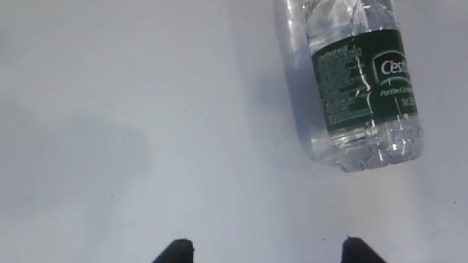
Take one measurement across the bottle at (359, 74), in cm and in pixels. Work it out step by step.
Actual size ≈ 5.7 cm
Endpoints: (316, 77), (407, 71)
Size in the image = √((407 − 316)² + (77 − 71)²) = 91 px
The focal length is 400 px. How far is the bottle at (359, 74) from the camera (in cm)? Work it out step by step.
Depth = focal length × actual size ÷ size in the image = 400 × 5.7 ÷ 91 = 25.1 cm
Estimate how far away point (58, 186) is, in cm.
28.5
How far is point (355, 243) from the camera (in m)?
0.11
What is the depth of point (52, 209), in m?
0.28
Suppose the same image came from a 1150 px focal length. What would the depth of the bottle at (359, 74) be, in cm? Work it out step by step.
Depth = focal length × actual size ÷ size in the image = 1150 × 5.7 ÷ 91 = 72.0 cm
